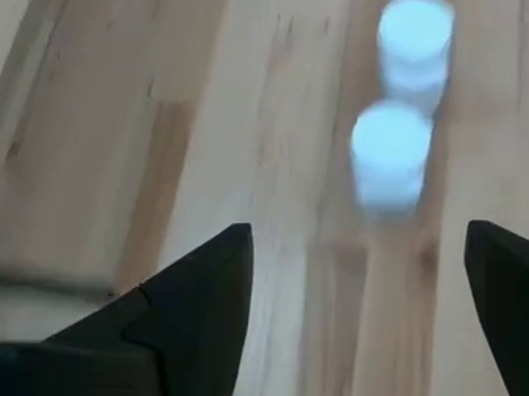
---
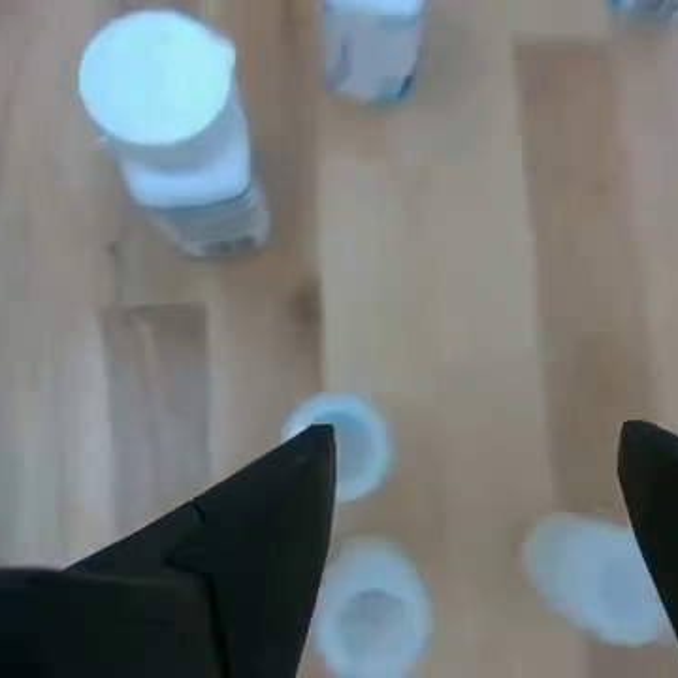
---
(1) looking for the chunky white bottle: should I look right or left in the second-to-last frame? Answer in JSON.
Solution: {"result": "right"}
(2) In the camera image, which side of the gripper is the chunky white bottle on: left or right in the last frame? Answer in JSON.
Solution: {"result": "left"}
